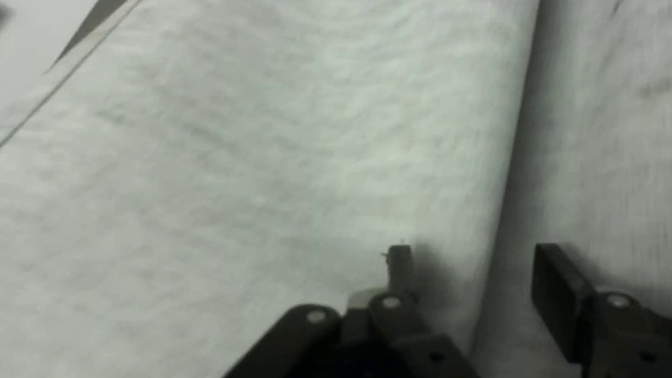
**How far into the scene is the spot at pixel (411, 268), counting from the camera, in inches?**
5.7

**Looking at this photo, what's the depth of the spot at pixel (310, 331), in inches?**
4.4

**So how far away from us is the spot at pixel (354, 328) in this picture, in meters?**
0.121

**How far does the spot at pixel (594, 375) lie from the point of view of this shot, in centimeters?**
10.2

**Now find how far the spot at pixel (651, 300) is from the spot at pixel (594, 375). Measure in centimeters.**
6.6

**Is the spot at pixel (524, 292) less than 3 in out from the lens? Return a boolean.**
false

